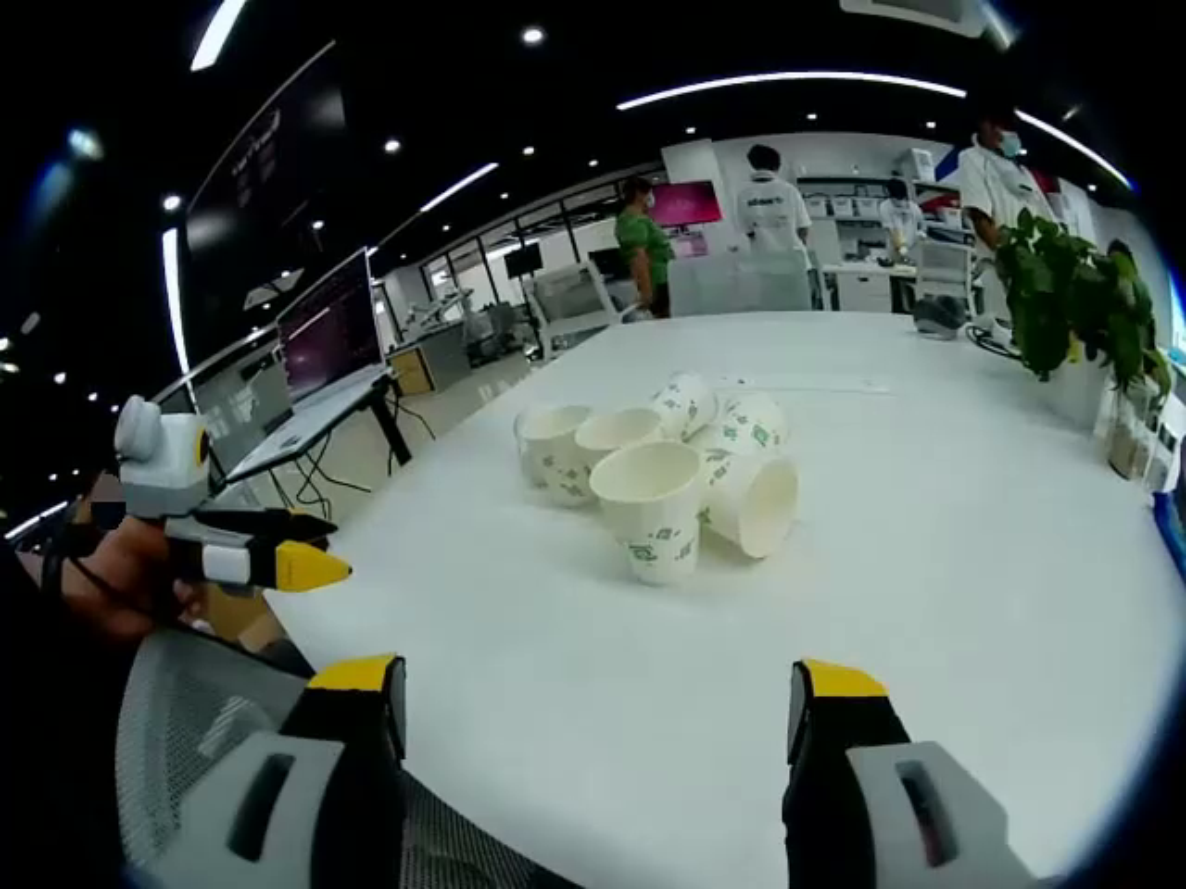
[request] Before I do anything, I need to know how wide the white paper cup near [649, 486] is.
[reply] About 6.2 cm.
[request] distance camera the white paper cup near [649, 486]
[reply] About 27.8 cm.
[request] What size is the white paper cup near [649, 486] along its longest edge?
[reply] About 9.8 cm.
